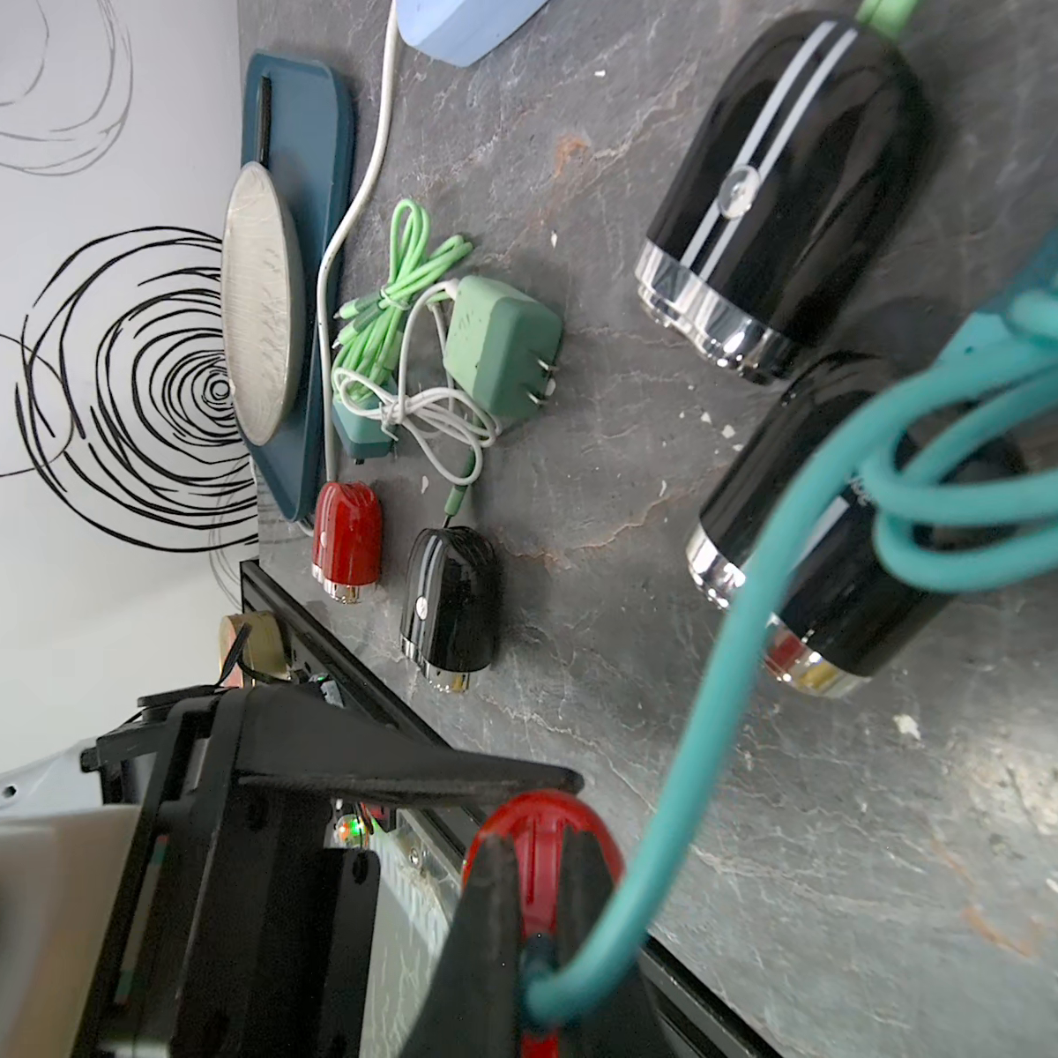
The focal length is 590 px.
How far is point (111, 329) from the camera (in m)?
0.58
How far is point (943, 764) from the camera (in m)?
0.14
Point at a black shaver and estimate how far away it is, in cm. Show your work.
Position in the image: (793, 185)
Edge pixels: (694, 142), (881, 243)
Size in pixels = sqrt((881 - 694)^2 + (243 - 142)^2) = 213 px
True size ≈ 5.1 cm
Distance from the camera = focal length * true size / size in pixels = 590 * 5.1 / 213 = 14.1 cm
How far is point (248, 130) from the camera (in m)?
0.51
